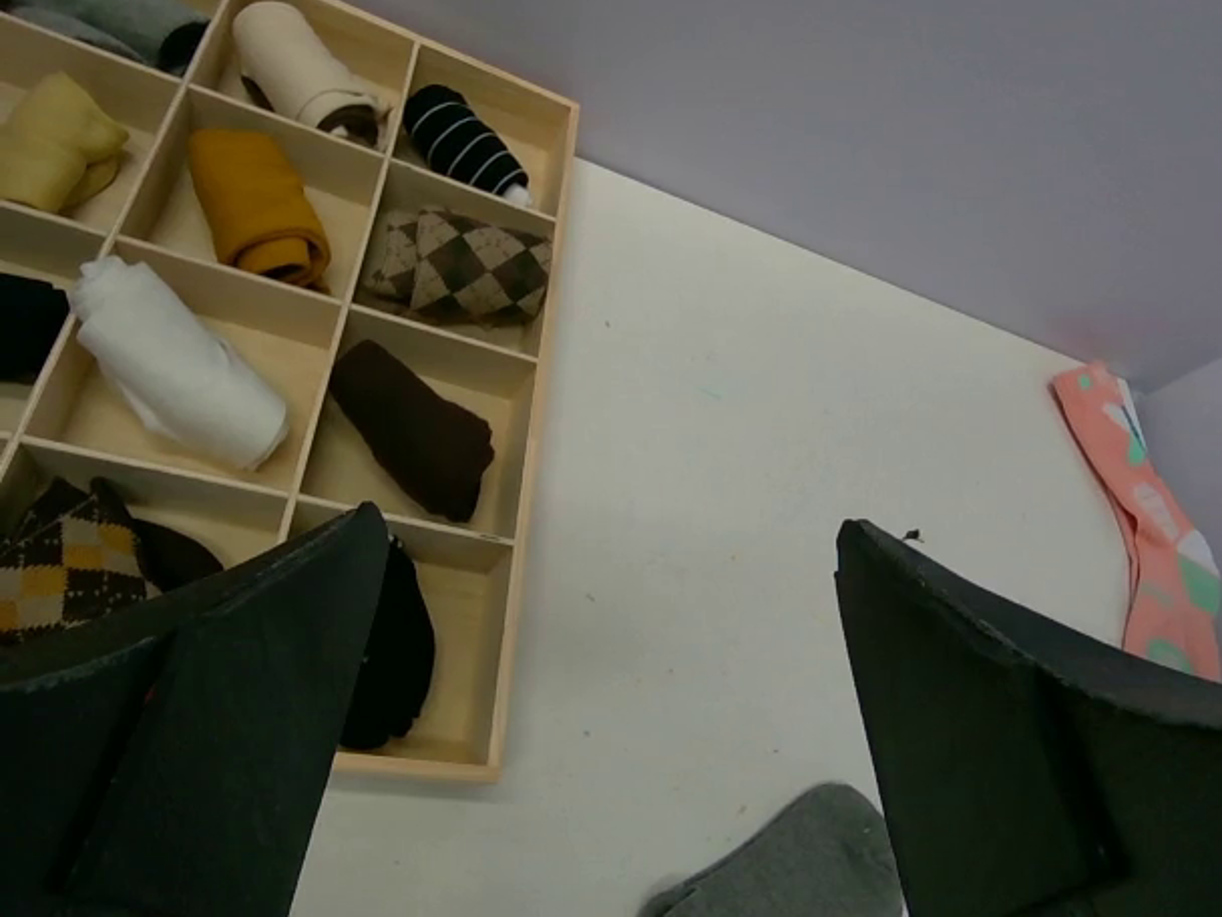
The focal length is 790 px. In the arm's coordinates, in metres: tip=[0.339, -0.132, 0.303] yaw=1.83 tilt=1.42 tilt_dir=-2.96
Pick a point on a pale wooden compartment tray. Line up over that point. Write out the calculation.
Pale wooden compartment tray: pixel (248, 519)
Spot straight below the gripper: (348, 741)
Offset right in the picture ≈ -0.068 m
Offset up in the picture ≈ 0.094 m
Picture right, in the arm's axes = (cos(yaw), sin(yaw)) = (cos(1.83), sin(1.83)) = (-0.256, 0.967)
Picture up, in the arm's axes = (-sin(yaw), cos(yaw)) = (-0.967, -0.256)
Move = offset right × picture right + offset up × picture up = -0.068 × (-0.256, 0.967) + 0.094 × (-0.967, -0.256) = (-0.073, -0.090) m
Goal = tip + move = (0.339, -0.132) + (-0.073, -0.090) = (0.266, -0.222) m
Distance to move = √((-0.073)² + (-0.090)²) = 0.116 m
Lined up to begin with (within 0.02 m)? 0.116 ≥ 0.02, so no
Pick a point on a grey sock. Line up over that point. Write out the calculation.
Grey sock: pixel (819, 861)
Spot straight below the gripper: (348, 741)
Offset right in the picture ≈ 0.271 m
Offset up in the picture ≈ -0.044 m
Picture right, in the arm's axes = (cos(yaw), sin(yaw)) = (cos(1.83), sin(1.83)) = (-0.256, 0.967)
Picture up, in the arm's axes = (-sin(yaw), cos(yaw)) = (-0.967, -0.256)
Move = offset right × picture right + offset up × picture up = 0.271 × (-0.256, 0.967) + (-0.044) × (-0.967, -0.256) = (-0.027, 0.273) m
Goal = tip + move = (0.339, -0.132) + (-0.027, 0.273) = (0.312, 0.141) m
Distance to move = √((-0.027)² + 0.273²) = 0.274 m
Lined up to begin with (within 0.02 m)? 0.274 ≥ 0.02, so no
